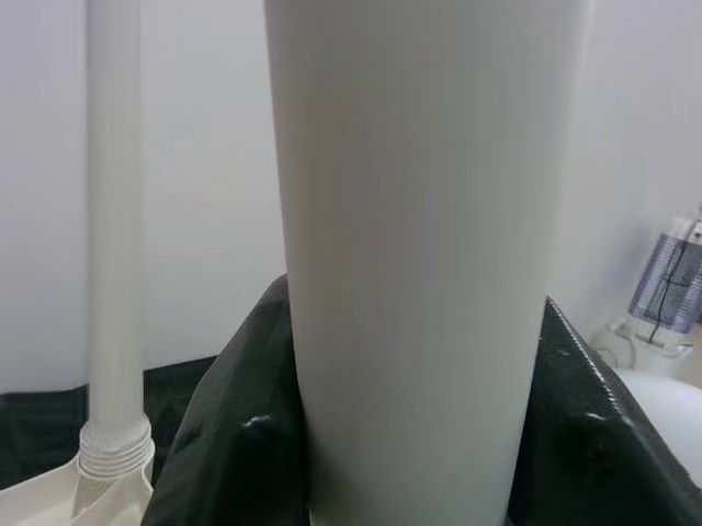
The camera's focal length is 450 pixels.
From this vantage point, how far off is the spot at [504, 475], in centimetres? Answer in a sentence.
From where the picture was taken, the spot at [504, 475] is about 6.0 centimetres away.

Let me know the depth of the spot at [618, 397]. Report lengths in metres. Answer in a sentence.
The spot at [618, 397] appears at a camera distance of 0.055 metres.

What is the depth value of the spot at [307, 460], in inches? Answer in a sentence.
In this image, the depth of the spot at [307, 460] is roughly 2.5 inches.

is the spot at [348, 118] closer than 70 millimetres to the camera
Yes

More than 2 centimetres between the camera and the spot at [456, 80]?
Yes

